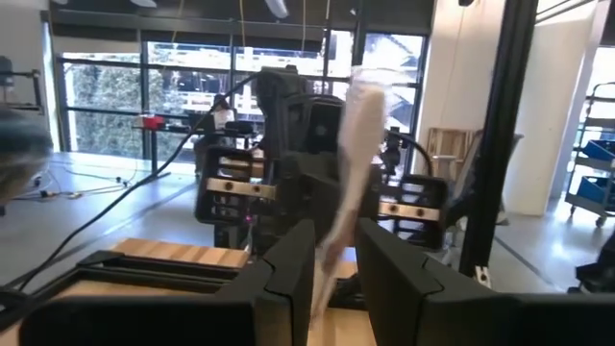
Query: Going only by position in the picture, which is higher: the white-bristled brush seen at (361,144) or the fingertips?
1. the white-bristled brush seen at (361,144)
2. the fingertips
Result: 1. the white-bristled brush seen at (361,144)
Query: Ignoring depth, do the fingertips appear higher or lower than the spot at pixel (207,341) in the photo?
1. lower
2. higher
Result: 2. higher
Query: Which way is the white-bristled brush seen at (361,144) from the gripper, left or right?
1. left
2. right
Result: 2. right
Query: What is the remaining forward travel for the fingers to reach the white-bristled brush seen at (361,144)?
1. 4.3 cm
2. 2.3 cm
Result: 2. 2.3 cm
